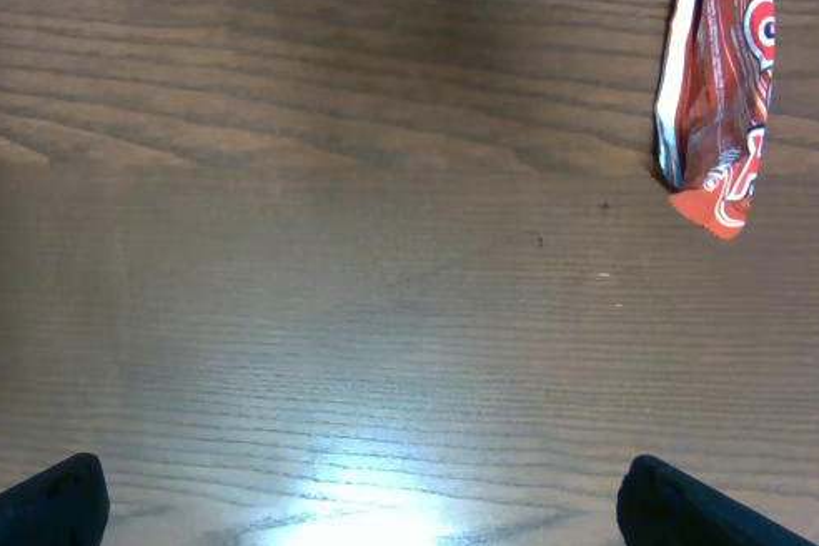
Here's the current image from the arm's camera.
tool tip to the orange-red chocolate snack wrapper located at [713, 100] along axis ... 21.7 centimetres
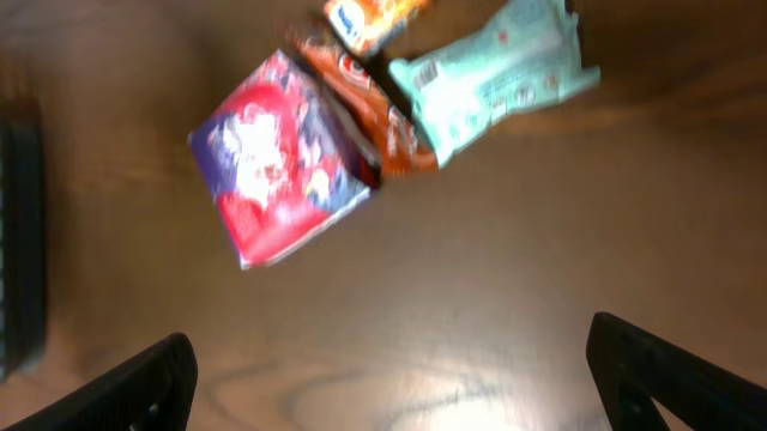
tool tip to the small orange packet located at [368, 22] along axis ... 26.0 centimetres
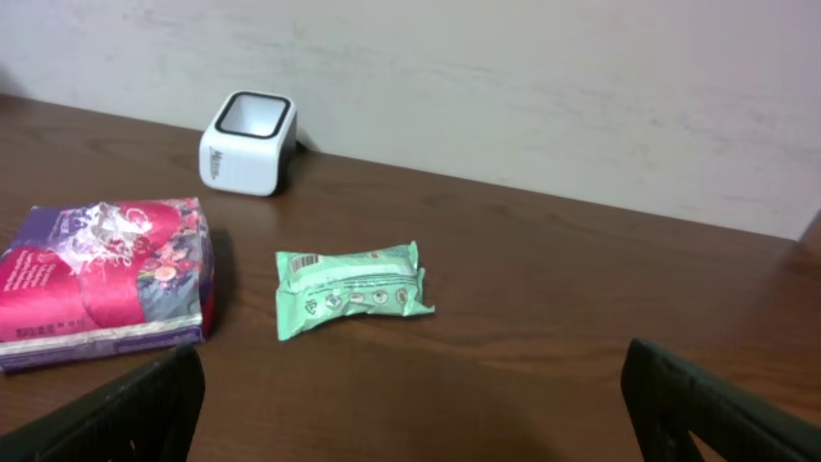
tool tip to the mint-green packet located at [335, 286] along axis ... 20.1 centimetres
